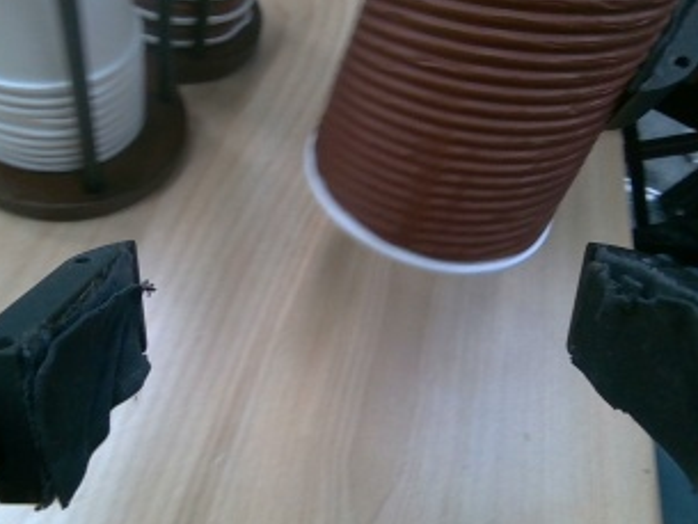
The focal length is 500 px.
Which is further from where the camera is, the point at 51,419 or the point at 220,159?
the point at 220,159

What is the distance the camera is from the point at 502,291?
0.255 metres

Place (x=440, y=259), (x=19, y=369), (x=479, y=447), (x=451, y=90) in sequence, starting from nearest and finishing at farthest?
(x=19, y=369), (x=451, y=90), (x=440, y=259), (x=479, y=447)

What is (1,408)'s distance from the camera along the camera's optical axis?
0.061m

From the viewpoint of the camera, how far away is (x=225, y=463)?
0.174 m

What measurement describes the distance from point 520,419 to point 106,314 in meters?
0.193

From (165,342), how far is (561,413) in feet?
0.574

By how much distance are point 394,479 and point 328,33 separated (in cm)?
26.8

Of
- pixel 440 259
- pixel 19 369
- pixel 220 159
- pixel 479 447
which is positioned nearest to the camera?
pixel 19 369

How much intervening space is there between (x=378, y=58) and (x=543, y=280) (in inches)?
7.22

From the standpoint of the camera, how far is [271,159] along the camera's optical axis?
0.252 m

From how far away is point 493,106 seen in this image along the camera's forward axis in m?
0.118

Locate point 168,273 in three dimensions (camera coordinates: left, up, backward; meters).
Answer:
(0.076, -0.005, -0.203)

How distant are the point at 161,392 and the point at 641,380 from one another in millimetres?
153

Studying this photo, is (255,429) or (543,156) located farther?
(255,429)

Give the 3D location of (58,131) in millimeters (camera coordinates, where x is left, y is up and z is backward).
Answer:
(110, 50, -178)

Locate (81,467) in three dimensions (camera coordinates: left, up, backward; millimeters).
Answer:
(41, -32, -73)

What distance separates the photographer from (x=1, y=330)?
63mm

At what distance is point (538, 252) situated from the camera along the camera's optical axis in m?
0.278

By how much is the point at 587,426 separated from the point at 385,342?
9.9 centimetres

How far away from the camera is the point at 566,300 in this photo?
0.871 ft

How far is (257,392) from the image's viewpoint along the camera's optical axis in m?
0.190

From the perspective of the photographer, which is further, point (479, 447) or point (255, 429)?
point (479, 447)
